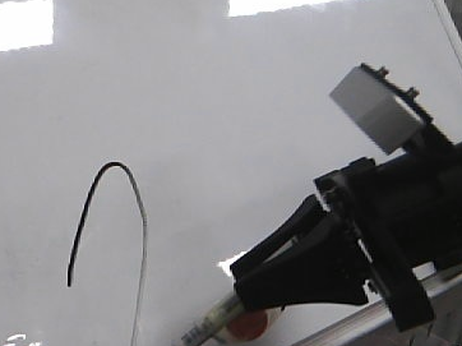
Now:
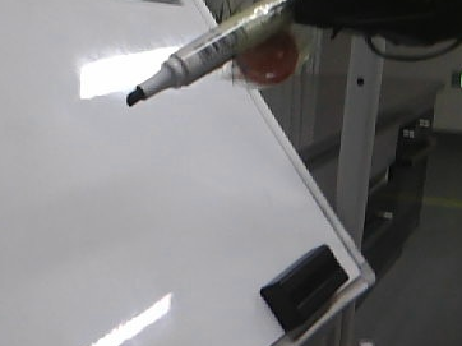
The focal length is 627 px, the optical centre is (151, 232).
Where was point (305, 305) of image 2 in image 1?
[460, 252]
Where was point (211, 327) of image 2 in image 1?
hidden
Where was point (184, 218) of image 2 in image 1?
[346, 135]
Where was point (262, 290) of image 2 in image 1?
hidden
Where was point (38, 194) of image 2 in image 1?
[205, 83]
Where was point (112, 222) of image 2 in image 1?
[273, 125]
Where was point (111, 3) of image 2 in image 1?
out of view
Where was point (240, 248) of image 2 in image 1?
hidden
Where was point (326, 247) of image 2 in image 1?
out of view
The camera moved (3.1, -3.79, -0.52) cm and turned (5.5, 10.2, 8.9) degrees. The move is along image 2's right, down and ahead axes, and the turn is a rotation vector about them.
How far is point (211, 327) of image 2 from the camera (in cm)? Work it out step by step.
In image 1: hidden, so can't triangulate
Depth ≈ 58.4 cm
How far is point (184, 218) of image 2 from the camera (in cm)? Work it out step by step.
In image 1: (346, 135)
Lens distortion: small
With the camera's turn undone = (346, 135) rotated by (-5.5, -10.2, -8.9) degrees = (216, 179)
Parallax in y = 179 − 218 = -39 px
Pixels from centre = 179 − 232 = -53 px
Depth = (focal length × move down − pixels from centre × move ahead) / parallax = (627 × (-3.79) − (-53) × (-0.52)) / (-39) = (-2376.33 − 27.56) / (-39) = -2403.89 / (-39) = 61.6 cm
